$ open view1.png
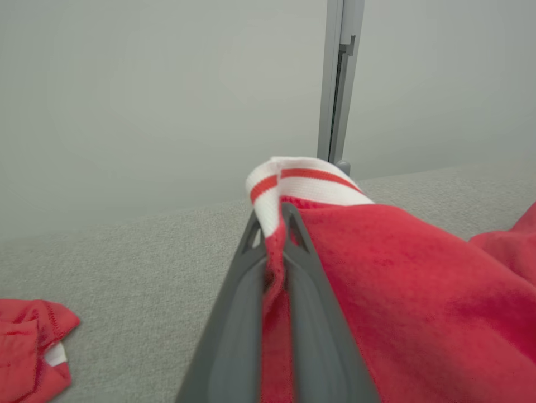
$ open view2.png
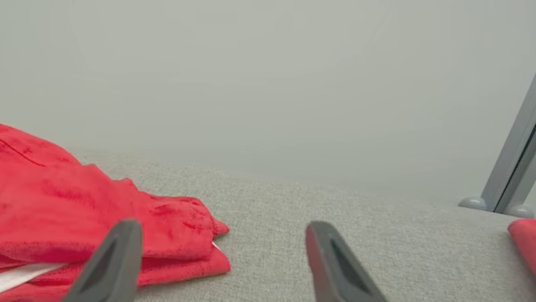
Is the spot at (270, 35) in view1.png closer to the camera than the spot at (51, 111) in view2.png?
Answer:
yep
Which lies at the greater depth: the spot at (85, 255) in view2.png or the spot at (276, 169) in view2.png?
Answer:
the spot at (276, 169) in view2.png
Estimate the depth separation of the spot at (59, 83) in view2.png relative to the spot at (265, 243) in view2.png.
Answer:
about 408 millimetres
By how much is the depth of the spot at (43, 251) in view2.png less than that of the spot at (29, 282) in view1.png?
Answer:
33 millimetres
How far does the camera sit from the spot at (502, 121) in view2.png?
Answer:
about 628 millimetres
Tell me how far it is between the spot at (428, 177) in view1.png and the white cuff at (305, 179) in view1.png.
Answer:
about 316 millimetres
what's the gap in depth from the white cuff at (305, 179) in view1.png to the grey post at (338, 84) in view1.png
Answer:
about 436 millimetres
